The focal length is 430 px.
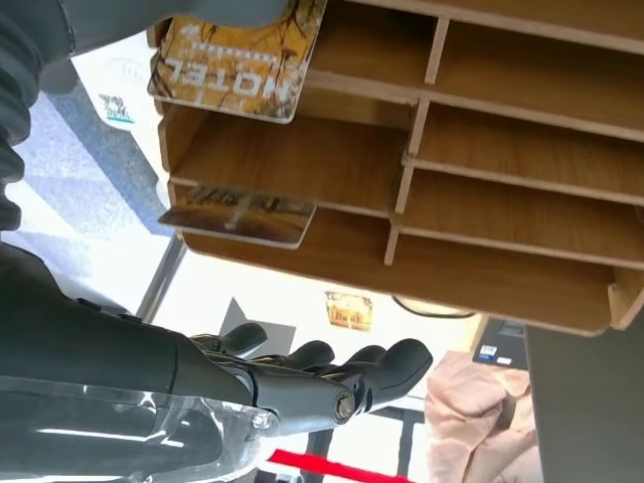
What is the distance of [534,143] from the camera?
0.17 metres

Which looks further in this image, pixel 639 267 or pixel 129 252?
pixel 129 252

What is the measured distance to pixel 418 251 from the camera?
0.20 m

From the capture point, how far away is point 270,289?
1.794 ft

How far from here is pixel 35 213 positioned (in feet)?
7.14

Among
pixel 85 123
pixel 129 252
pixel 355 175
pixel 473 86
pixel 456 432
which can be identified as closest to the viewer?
pixel 473 86

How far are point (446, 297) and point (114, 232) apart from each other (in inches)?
88.15

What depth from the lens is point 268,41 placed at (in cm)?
15.1

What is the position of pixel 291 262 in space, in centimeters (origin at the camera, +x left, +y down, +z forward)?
(1.4, 0.9, 19.6)

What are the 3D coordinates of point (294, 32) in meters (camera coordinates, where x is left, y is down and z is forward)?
(0.010, -0.073, 0.151)

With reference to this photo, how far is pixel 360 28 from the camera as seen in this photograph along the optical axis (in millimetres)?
167

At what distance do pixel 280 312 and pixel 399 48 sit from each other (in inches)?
18.86

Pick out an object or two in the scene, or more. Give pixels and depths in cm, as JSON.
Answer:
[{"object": "rack", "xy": [528, 200], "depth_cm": 18.4}, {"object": "table", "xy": [287, 287], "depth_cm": 52.9}, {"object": "key card", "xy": [231, 56], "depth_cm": 15.2}]

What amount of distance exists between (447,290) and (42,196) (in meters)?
2.28

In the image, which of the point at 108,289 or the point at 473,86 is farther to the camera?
the point at 108,289

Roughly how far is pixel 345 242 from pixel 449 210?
1.92 inches

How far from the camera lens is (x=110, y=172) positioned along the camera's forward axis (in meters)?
1.71

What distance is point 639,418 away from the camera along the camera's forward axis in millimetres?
232
